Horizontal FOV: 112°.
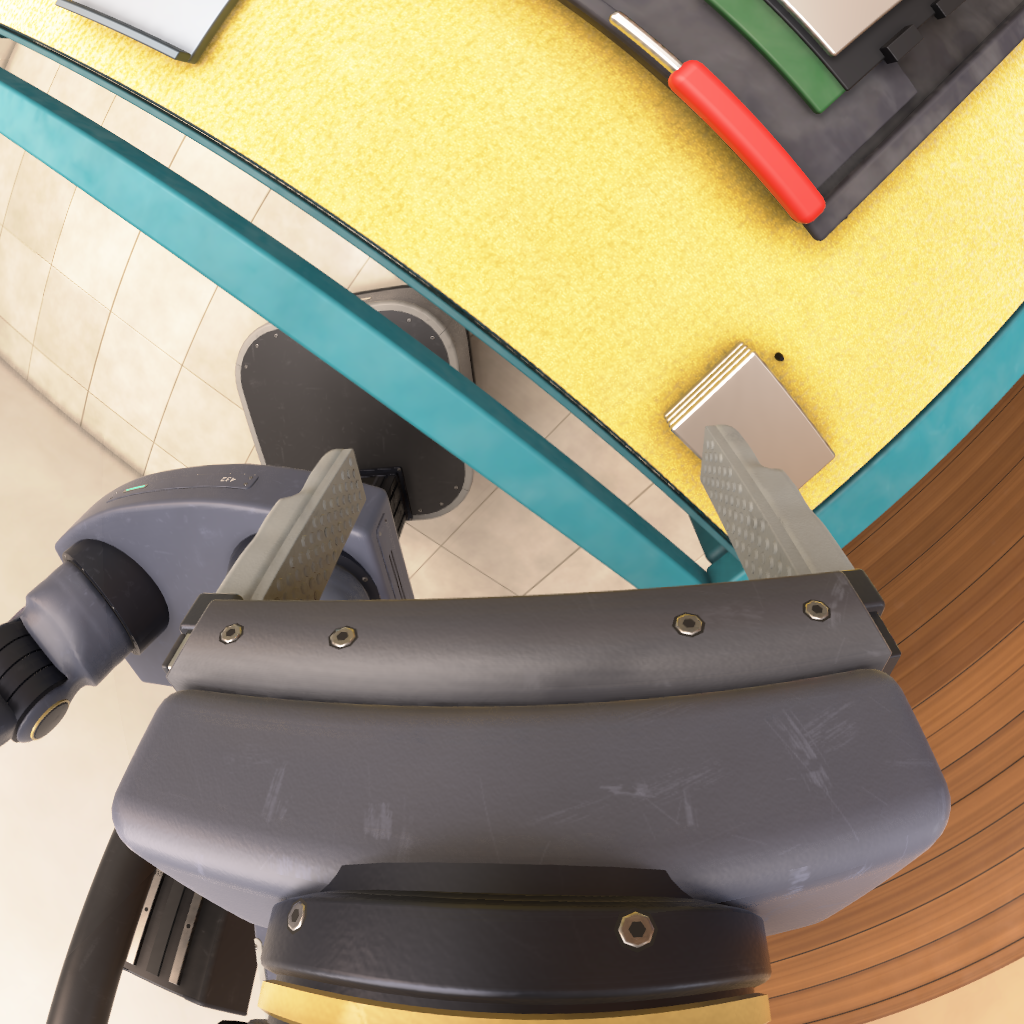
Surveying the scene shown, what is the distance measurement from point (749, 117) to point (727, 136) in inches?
0.78

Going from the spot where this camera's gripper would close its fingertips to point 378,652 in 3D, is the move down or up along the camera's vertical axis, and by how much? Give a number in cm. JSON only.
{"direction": "down", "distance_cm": 3.6}

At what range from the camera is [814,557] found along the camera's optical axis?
0.095m

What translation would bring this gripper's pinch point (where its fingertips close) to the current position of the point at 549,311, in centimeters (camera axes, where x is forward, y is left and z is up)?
(20.2, -2.2, 13.2)

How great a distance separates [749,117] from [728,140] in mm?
21

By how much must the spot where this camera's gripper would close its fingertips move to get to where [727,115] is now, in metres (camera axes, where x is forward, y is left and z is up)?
(0.065, -0.122, 0.219)

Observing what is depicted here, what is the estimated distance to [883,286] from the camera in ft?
1.073

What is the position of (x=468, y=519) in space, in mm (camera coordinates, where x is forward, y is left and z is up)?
(1426, 119, -21)

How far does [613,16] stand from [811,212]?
0.565 ft

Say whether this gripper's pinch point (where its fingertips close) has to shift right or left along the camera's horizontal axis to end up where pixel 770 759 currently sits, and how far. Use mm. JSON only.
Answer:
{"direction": "right", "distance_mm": 24}

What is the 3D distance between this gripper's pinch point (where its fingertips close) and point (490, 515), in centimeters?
125.5

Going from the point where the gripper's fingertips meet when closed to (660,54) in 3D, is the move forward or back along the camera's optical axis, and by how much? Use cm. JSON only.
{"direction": "forward", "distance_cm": 5.2}

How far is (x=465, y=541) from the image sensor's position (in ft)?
4.819

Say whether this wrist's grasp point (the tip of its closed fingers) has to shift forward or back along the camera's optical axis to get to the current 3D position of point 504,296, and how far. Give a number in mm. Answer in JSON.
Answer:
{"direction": "forward", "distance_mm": 197}

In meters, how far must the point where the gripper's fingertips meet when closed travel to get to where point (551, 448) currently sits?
0.307

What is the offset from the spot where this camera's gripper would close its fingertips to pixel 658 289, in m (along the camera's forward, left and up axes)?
(0.188, -0.103, 0.148)

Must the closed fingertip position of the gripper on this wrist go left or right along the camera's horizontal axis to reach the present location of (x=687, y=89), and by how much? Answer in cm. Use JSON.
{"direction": "right", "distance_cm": 9.7}

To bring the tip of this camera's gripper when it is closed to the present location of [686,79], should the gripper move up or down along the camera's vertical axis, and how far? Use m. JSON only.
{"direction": "up", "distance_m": 0.236}

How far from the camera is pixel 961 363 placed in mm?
352

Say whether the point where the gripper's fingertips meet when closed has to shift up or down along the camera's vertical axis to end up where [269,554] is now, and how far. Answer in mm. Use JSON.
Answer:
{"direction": "down", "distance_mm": 26}
